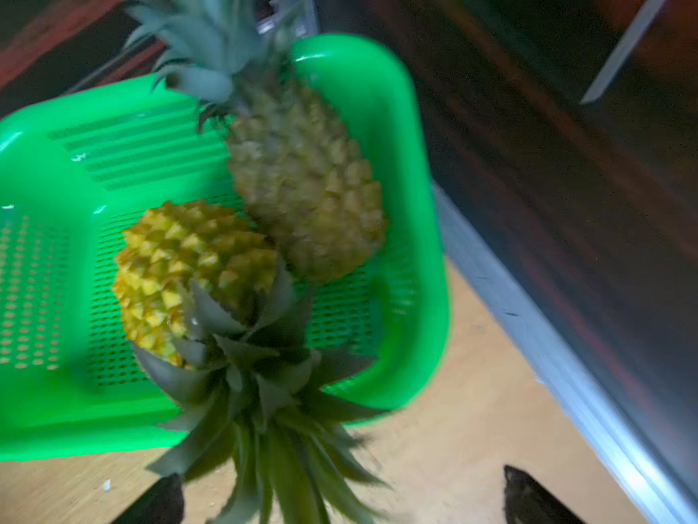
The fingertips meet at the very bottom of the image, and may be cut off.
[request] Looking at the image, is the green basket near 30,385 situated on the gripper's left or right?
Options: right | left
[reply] left
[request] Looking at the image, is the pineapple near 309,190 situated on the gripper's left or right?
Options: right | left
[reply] left
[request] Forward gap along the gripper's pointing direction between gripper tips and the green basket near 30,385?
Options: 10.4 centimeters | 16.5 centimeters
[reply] 16.5 centimeters
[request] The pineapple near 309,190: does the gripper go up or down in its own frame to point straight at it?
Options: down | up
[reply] up
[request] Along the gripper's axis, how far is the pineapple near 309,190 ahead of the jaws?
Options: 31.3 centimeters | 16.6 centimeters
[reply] 16.6 centimeters
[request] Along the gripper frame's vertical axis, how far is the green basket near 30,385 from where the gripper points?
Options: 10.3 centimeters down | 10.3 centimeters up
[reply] 10.3 centimeters down
